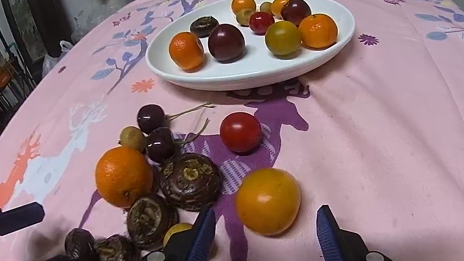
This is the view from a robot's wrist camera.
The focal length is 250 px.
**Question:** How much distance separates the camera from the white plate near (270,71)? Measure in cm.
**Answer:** 18.8

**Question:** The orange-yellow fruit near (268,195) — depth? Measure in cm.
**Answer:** 12.6

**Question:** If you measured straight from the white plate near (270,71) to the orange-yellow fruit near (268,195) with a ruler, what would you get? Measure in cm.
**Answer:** 10.6

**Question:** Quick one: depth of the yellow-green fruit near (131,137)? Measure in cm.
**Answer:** 18.6

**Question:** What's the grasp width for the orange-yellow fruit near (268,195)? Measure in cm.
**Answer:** 3.5

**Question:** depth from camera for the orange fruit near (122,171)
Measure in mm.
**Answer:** 145

